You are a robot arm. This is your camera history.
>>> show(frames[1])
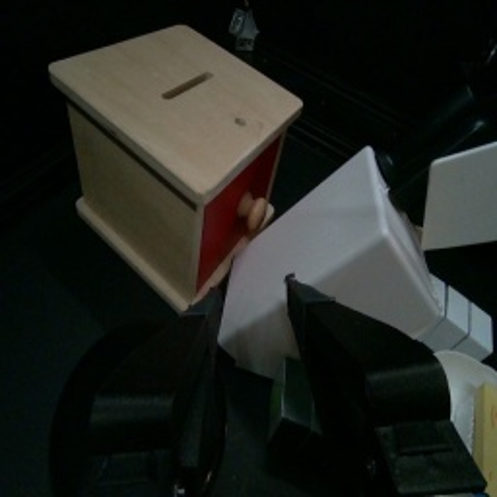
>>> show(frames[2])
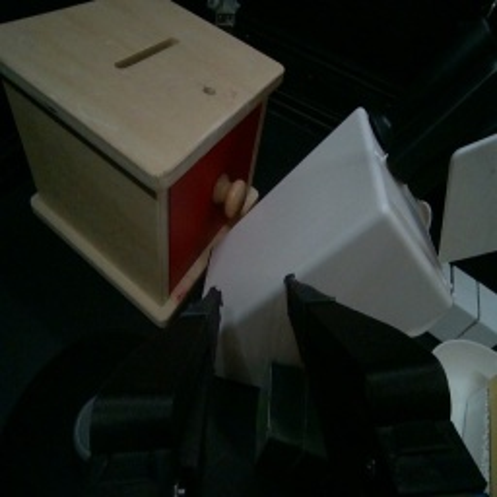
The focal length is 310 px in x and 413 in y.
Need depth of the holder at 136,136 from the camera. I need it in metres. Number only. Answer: 0.171
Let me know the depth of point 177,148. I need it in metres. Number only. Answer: 0.173
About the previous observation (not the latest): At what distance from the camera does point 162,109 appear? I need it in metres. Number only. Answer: 0.233
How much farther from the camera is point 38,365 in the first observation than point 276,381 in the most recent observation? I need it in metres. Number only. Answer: 0.040
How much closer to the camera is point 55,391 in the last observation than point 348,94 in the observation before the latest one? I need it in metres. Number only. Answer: 0.377
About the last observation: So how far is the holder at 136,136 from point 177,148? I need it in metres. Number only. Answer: 0.023
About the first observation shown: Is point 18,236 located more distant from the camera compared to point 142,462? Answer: Yes.
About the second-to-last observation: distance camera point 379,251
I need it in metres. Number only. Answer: 0.168
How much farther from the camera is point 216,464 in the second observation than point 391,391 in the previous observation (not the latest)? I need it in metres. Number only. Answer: 0.125
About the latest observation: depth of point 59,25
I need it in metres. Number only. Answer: 0.216
